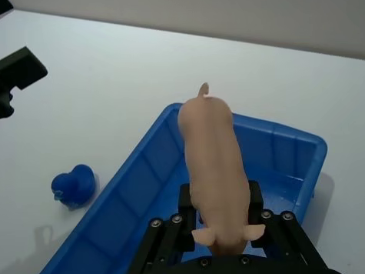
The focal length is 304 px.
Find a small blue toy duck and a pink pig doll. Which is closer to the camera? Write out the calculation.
Small blue toy duck: pixel (74, 185), depth ≈ 35.1 cm
Pink pig doll: pixel (212, 155), depth ≈ 15.1 cm
Comparison: 15.1 < 35.1
Closer: pink pig doll
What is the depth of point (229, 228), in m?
0.141
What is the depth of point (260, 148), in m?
0.321
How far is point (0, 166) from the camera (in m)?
0.448
